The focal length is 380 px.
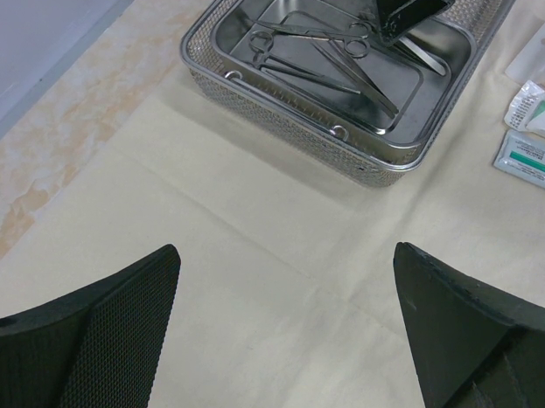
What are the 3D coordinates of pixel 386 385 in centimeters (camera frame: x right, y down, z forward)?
(9.8, 15.6, 32.0)

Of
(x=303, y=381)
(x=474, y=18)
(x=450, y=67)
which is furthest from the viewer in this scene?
(x=474, y=18)

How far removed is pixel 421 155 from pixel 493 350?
0.845ft

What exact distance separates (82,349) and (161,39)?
0.439 m

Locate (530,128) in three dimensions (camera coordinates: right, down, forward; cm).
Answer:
(26.9, -7.8, 38.1)

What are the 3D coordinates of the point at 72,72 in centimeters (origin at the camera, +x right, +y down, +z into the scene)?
(-23.0, -15.1, 44.0)

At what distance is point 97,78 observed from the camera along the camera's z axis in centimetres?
43.5

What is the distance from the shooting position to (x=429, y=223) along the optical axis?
361 mm

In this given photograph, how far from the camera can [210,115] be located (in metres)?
0.410

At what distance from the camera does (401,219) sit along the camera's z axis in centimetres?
36.3

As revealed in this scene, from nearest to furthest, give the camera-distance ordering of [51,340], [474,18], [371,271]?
[51,340], [371,271], [474,18]

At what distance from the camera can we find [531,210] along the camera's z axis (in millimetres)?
359

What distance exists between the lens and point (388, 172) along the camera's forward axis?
1.049 feet

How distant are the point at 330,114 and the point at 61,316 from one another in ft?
0.977

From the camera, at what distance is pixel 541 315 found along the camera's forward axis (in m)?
0.075

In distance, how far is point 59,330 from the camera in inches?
2.85

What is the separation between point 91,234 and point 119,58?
20.9 centimetres

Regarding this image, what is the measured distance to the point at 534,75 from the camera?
38.9 cm

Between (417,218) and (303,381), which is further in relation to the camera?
(417,218)

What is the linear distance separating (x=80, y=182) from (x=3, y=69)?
16.2 cm

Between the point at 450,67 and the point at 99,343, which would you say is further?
the point at 450,67

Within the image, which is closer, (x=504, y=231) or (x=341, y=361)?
(x=341, y=361)

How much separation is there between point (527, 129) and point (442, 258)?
6.73 inches
